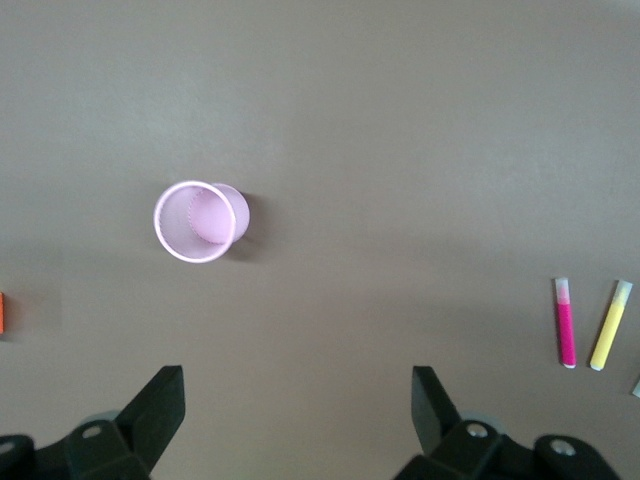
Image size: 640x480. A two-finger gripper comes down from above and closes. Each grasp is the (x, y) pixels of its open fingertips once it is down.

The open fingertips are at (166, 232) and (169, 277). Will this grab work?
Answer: No

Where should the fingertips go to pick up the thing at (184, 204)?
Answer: [[203, 235], [203, 273]]

